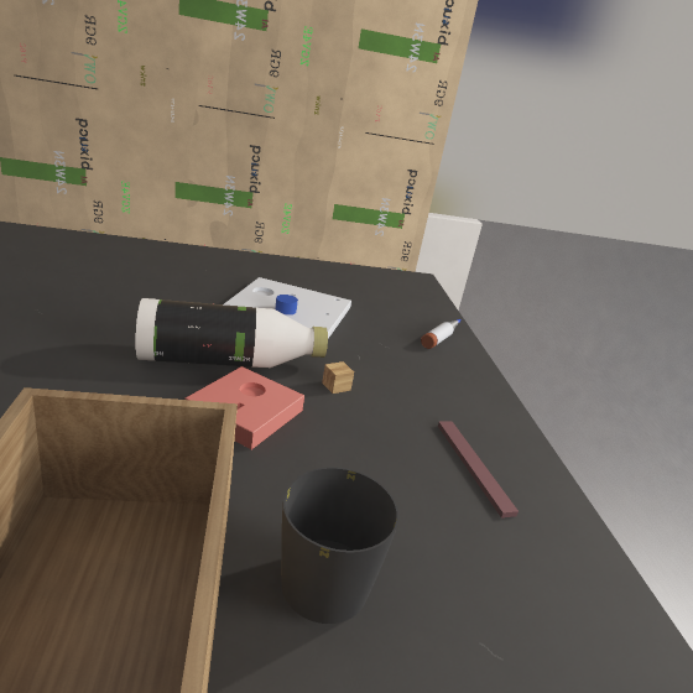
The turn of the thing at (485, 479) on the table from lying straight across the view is 74°.
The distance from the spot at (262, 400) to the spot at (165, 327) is 4.4 inches.
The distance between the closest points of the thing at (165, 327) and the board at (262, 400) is 0.4 inches.
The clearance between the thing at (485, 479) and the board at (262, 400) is 4.8 inches.
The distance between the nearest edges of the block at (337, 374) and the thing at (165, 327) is 0.5 inches.
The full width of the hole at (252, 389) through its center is 0.9 inches.
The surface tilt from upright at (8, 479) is 0°.
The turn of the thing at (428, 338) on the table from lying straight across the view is 56°.
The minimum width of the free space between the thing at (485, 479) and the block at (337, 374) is 3.5 inches.
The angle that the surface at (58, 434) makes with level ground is 90°.
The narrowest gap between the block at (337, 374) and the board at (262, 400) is 1.7 inches.
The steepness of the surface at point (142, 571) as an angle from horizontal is 0°.
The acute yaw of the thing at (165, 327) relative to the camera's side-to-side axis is 9°.
